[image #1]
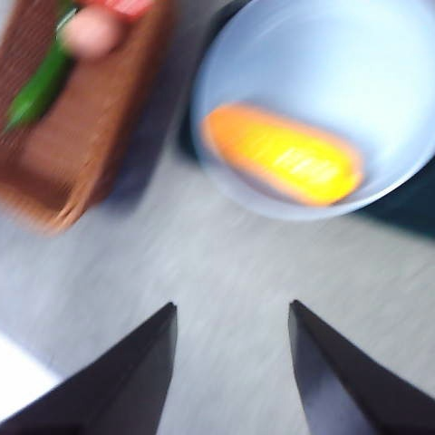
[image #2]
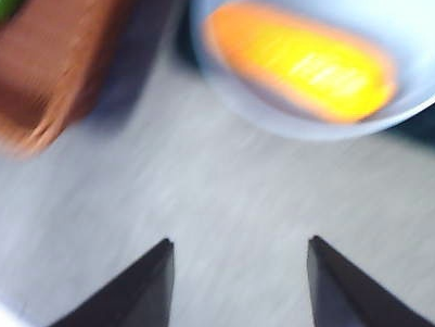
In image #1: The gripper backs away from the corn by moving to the left.
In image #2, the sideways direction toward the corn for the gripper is right.
